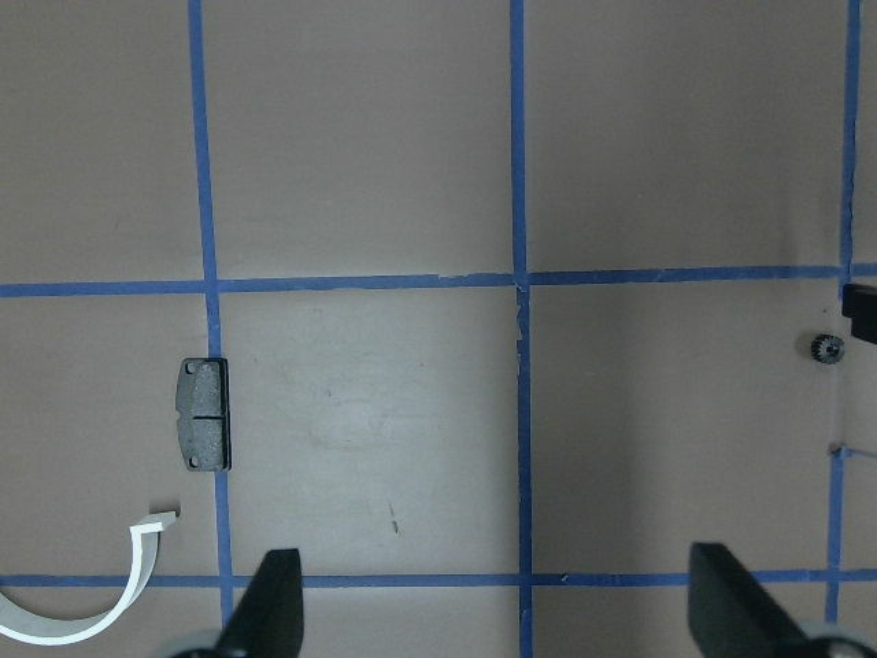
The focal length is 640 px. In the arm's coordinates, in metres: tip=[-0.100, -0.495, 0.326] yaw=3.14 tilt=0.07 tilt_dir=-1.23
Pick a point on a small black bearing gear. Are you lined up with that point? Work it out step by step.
Small black bearing gear: at (826, 348)
Where the gripper would land: (472, 386)
Gap right in the picture ≈ 0.268 m
Gap up in the picture ≈ 0.023 m
Picture right, in the arm's axes = (cos(yaw), sin(yaw)) = (cos(3.14), sin(3.14)) = (-1.000, 0.002)
Picture up, in the arm's axes = (-sin(yaw), cos(yaw)) = (-0.002, -1.000)
Move = gap right × picture right + gap up × picture up = 0.268 × (-1.000, 0.002) + 0.023 × (-0.002, -1.000) = (-0.268, -0.022) m
Goal = tip + move = (-0.100, -0.495) + (-0.268, -0.022) = (-0.368, -0.517) m
Distance to move = √((-0.268)² + (-0.022)²) = 0.269 m
Lined up (within 0.02 m)? 0.269 ≥ 0.02, so no
